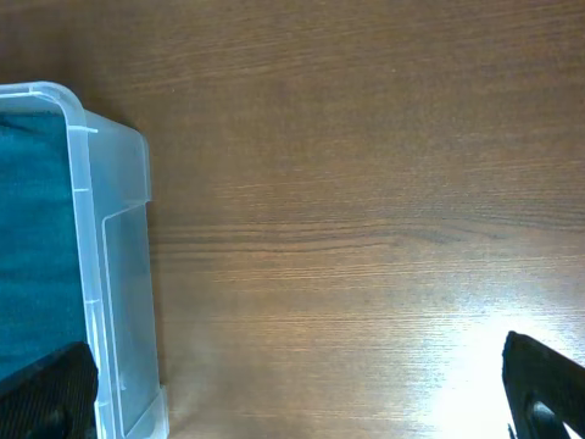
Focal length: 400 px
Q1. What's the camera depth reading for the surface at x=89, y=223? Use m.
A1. I'd say 0.278 m.

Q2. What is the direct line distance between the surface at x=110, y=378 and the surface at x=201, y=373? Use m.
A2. My estimate is 0.141 m.

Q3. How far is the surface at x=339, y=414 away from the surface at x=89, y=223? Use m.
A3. Estimated: 0.312 m.

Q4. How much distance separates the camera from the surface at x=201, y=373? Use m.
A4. About 0.428 m.

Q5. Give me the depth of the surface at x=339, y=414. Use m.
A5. It's roughly 0.416 m from the lens.

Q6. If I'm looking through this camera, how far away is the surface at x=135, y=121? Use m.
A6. It's about 0.402 m away.

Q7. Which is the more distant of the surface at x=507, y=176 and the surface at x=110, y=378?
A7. the surface at x=507, y=176

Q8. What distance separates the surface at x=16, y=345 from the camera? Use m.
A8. That's 0.317 m.

